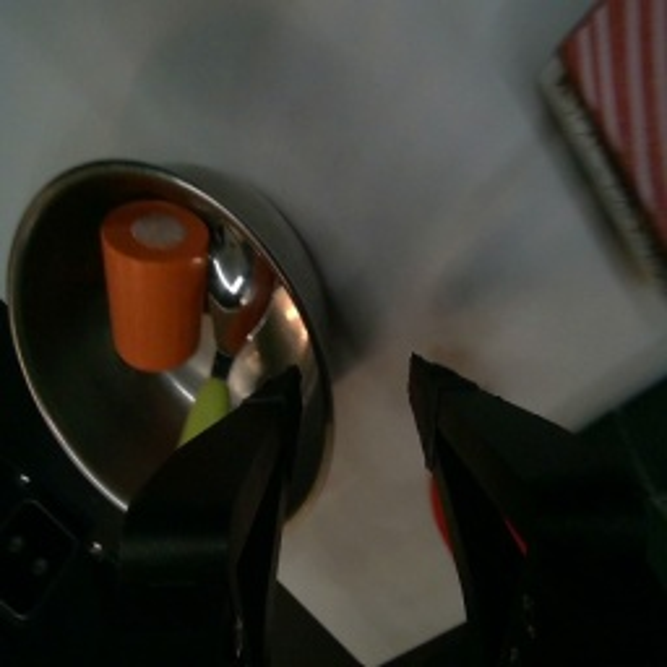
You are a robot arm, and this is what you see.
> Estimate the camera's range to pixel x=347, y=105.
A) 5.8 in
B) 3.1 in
A
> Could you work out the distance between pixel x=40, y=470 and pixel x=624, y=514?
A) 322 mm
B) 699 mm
A
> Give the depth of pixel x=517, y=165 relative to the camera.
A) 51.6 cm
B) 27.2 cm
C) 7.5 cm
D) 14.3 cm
D
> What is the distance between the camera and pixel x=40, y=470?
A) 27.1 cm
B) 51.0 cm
A
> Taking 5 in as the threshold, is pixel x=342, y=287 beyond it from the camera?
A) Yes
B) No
A
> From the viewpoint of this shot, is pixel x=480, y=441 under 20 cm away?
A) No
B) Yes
B
